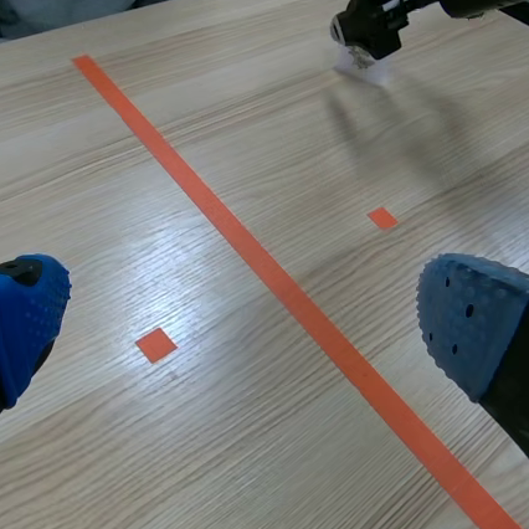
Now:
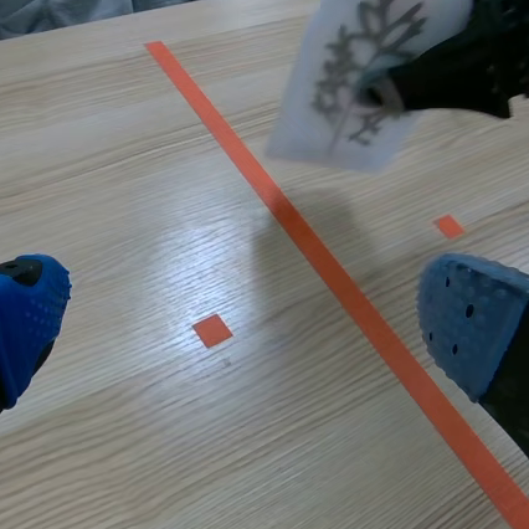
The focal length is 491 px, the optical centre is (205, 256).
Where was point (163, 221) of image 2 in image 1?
[99, 238]
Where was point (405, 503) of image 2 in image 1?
[358, 496]
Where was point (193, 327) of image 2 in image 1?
[135, 343]
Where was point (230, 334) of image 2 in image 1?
[174, 347]
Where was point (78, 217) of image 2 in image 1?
[11, 242]
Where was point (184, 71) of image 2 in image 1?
[112, 84]
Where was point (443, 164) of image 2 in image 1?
[373, 158]
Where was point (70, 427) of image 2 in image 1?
[15, 461]
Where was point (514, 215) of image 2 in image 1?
[443, 202]
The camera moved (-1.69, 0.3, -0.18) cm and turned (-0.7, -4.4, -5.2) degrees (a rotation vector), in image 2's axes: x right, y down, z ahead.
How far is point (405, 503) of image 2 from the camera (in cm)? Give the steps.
Match in image 1: (358, 496)
Lens distortion: small
Corrected for the turn = (358, 496) rotated by (0.7, 4.4, 5.2) degrees = (376, 509)
Disparity in x = 376 − 405 = -29 px
Pixels from centre = 376 − 205 = 171 px
Depth = (focal length × move right − pixels from centre × move ahead) ÷ disparity = (491 × (-1.69) − 171 × (-0.18)) ÷ (-29) = (-829.79 − (-30.78)) ÷ (-29) = -799.01 ÷ (-29) = 27.6 cm
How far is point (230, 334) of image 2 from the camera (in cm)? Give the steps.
Match in image 1: (174, 347)
Lens distortion: small
Corrected for the turn = (174, 347) rotated by (0.7, 4.4, 5.2) degrees = (204, 339)
Disparity in x = 204 − 230 = -26 px
Pixels from centre = 204 − 205 = -1 px
Depth = (focal length × move right − pixels from centre × move ahead) ÷ disparity = (491 × (-1.69) − (-1) × (-0.18)) ÷ (-26) = (-829.79 − 0.18) ÷ (-26) = -829.97 ÷ (-26) = 31.9 cm
